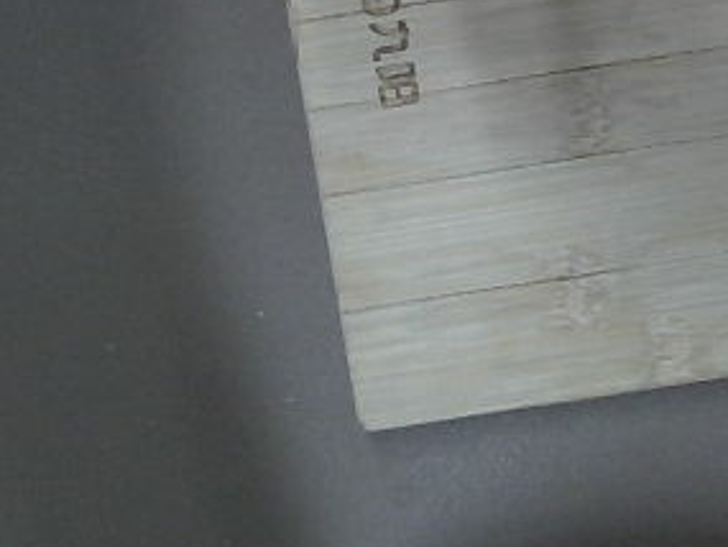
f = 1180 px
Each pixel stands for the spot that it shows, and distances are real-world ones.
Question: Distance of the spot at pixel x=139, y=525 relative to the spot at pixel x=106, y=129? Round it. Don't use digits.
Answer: eleven centimetres

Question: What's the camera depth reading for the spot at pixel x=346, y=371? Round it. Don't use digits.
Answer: thirty-three centimetres

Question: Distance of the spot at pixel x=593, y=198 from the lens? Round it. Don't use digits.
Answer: thirty centimetres

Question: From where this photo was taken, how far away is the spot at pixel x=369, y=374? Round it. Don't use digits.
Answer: thirty-one centimetres

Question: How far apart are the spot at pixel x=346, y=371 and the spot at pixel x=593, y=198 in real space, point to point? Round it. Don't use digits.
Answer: eight centimetres

